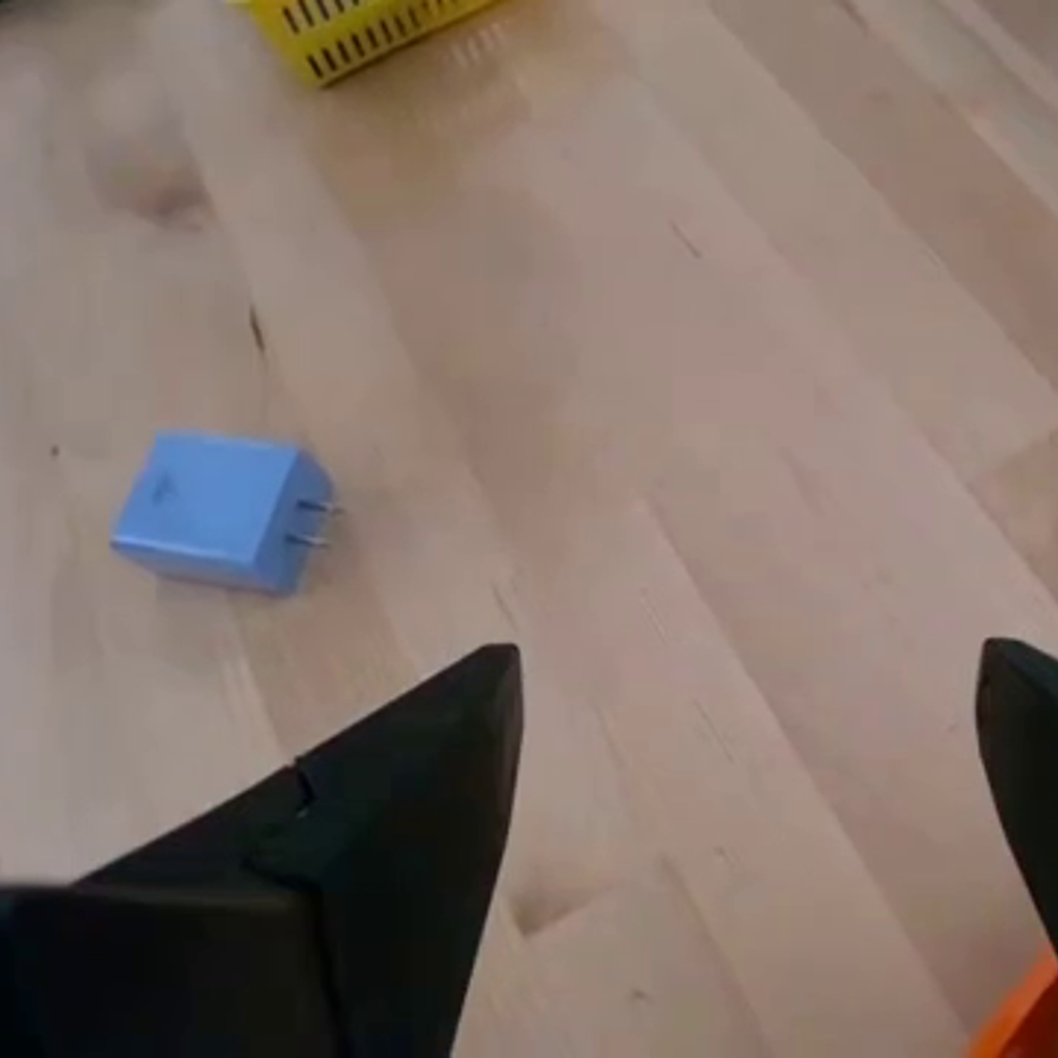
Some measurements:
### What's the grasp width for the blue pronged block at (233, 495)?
62 millimeters.

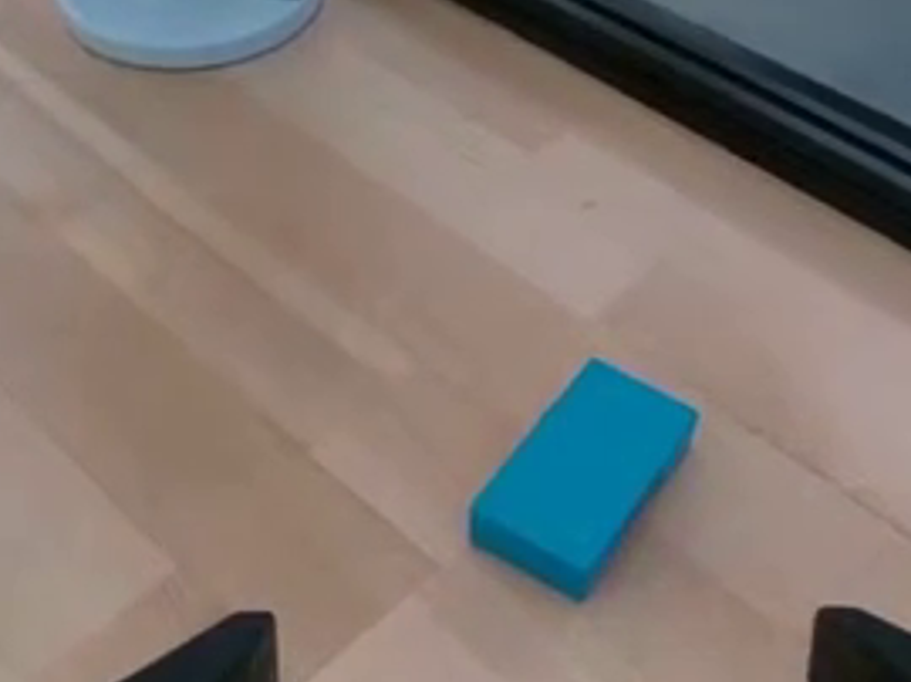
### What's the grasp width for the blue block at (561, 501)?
34 millimeters.

